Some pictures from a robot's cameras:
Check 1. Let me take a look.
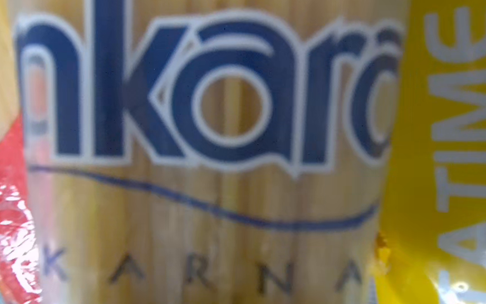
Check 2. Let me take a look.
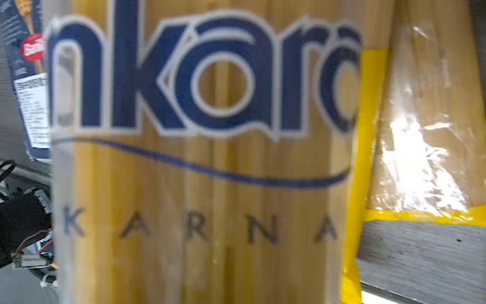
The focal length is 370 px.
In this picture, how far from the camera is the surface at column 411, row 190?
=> 220 mm
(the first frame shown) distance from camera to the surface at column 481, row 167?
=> 101 mm
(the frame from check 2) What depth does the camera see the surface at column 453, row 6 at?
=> 190 mm
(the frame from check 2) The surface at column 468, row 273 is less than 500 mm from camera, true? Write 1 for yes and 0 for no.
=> 1
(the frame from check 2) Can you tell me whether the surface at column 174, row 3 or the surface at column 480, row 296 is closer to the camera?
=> the surface at column 174, row 3
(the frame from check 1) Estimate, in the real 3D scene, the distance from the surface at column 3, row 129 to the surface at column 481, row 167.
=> 143 mm
